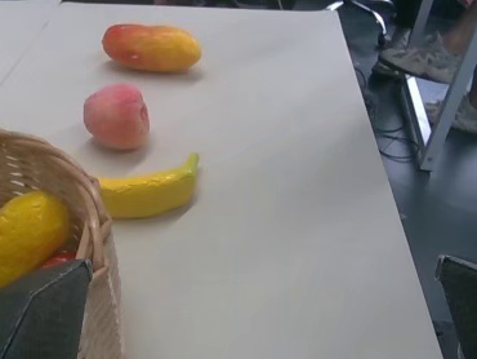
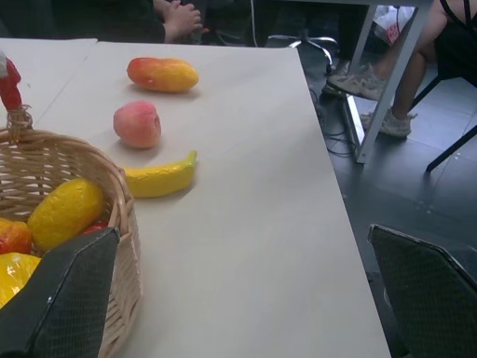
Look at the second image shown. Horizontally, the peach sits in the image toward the left.
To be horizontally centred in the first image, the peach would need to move right.
